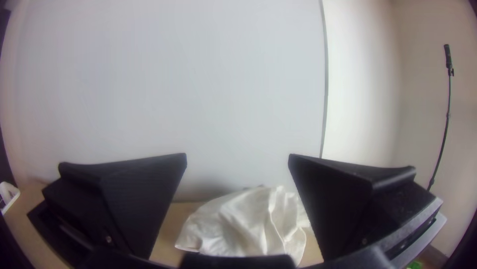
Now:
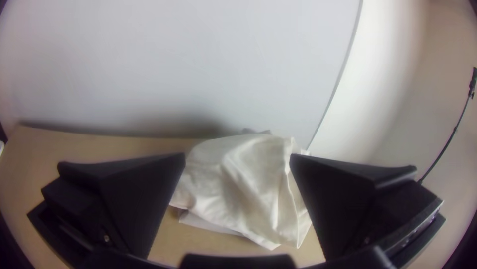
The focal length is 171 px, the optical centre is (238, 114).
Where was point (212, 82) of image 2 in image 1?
[210, 153]
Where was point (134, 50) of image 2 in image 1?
[142, 130]
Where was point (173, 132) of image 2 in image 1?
[183, 198]
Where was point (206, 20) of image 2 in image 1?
[197, 101]
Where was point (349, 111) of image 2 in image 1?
[344, 149]
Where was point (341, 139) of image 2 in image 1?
hidden
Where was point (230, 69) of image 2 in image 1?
[224, 139]
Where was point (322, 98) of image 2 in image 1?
[313, 146]
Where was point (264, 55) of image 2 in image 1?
[249, 122]
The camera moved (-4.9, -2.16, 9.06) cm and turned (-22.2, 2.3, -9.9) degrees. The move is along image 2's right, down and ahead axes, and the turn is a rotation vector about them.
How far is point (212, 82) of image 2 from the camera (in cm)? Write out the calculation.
Same point in image 1: (210, 153)
Lens distortion: small
Without the rotation = (210, 153) rotated by (22.2, -2.3, 9.9) degrees = (203, 80)
Shift in x = 203 - 212 = -9 px, too small to triangulate
Estimated depth ≈ 54.3 cm
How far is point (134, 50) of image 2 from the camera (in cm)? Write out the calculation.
Same point in image 1: (142, 130)
Lens distortion: too large to triangulate
Estimated depth ≈ 41.6 cm
